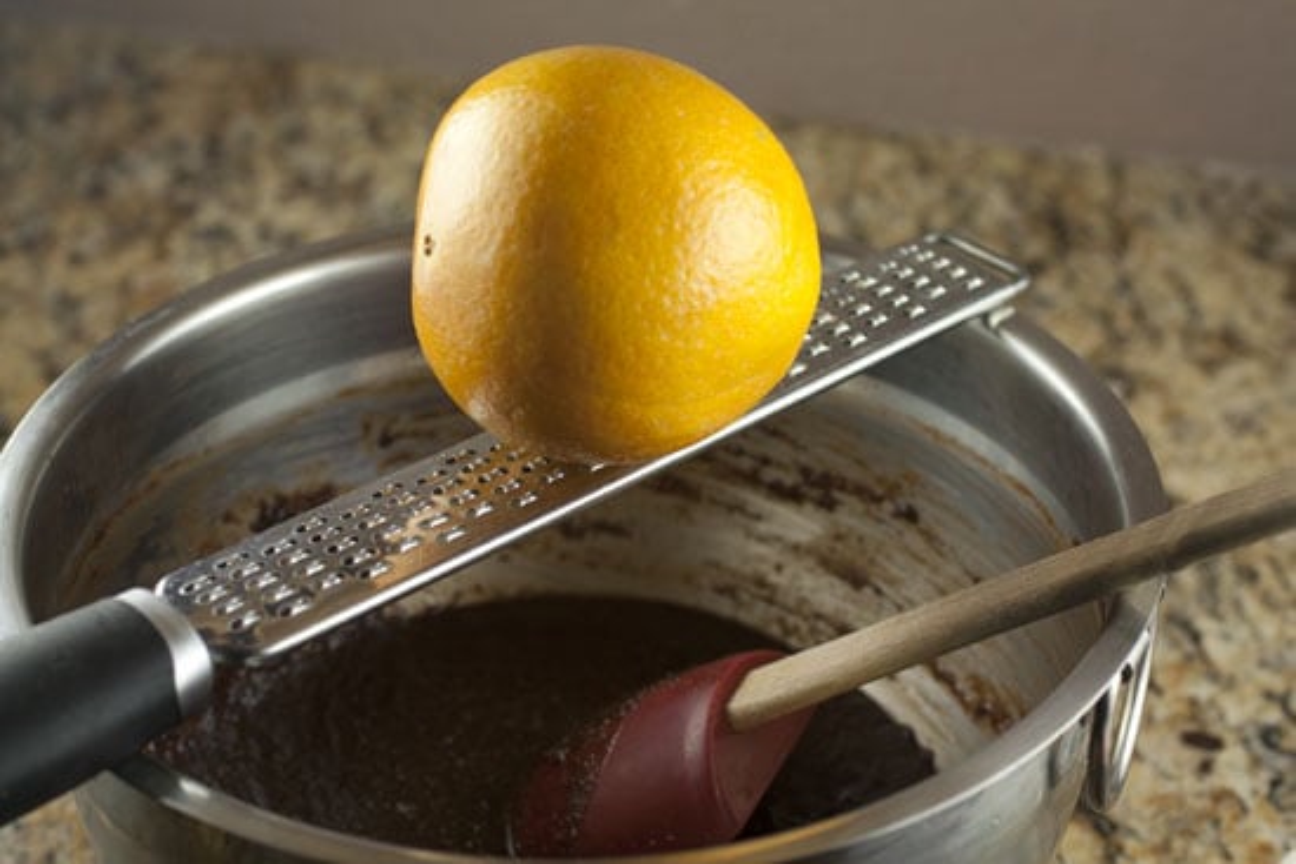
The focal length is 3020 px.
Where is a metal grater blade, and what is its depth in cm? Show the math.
Position in the image: (531, 483)
Edge pixels: (199, 625), (1012, 264)
Span in pixels = √((1012 − 199)² + (625 − 264)²) = 890 px
Physical span ≈ 18.2 cm
Depth = focal length × physical span / span in pixels = 3020 × 18.2 / 890 = 61.8 cm
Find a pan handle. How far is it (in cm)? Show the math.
Position in the image: (1118, 726)
Edge pixels: (1094, 811), (1153, 620)
Span in pixels = √((1153 − 1094)² + (811 − 620)²) = 200 px
Physical span ≈ 3.8 cm
Depth = focal length × physical span / span in pixels = 3020 × 3.8 / 200 = 57.4 cm
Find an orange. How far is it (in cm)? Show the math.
Position in the image: (611, 255)
Edge pixels: (512, 62), (701, 434)
Span in pixels = √((701 − 512)² + (434 − 62)²) = 417 px
Physical span ≈ 8.0 cm
Depth = focal length × physical span / span in pixels = 3020 × 8.0 / 417 = 57.9 cm
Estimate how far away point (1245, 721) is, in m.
0.75
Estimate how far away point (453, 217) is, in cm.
58.2
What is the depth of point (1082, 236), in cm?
92.6
